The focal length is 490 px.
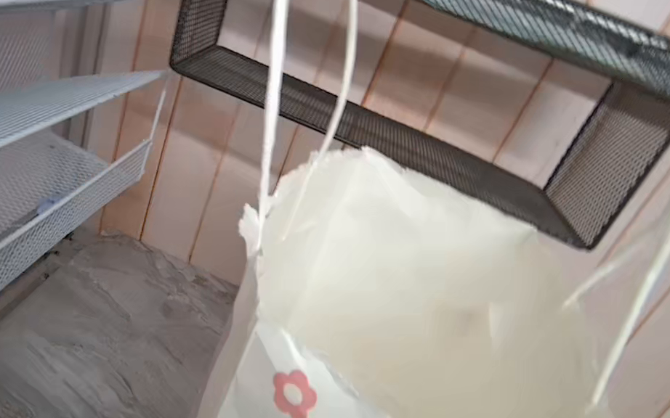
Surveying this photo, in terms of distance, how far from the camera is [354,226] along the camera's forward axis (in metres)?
0.290

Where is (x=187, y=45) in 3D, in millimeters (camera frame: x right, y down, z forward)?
(-117, -120, 367)

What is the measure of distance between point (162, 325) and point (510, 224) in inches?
13.45

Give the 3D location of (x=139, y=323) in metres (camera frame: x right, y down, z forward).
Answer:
(-0.197, 0.108, 0.463)

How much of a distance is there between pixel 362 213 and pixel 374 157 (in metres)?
0.031

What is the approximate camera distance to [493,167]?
47.7 cm

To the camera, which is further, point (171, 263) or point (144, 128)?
point (171, 263)

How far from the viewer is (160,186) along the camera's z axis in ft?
1.753

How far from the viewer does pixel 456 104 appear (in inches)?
19.27

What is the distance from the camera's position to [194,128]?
0.504m

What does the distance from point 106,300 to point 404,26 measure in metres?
0.381

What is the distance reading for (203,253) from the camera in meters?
0.568

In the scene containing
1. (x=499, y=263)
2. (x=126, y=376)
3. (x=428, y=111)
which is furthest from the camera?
(x=428, y=111)

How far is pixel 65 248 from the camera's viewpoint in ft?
1.632

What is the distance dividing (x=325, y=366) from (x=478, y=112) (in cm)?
40.8

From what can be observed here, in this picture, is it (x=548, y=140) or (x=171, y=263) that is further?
(x=171, y=263)

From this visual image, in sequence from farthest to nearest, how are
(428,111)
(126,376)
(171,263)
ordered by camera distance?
(171,263)
(428,111)
(126,376)

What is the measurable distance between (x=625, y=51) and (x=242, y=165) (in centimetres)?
33.7

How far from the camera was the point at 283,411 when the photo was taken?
5.20 inches

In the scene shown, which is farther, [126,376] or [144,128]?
[144,128]

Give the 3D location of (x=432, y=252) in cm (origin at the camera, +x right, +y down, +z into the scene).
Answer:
(5.2, 2.3, 29.6)

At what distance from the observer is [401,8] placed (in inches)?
17.83
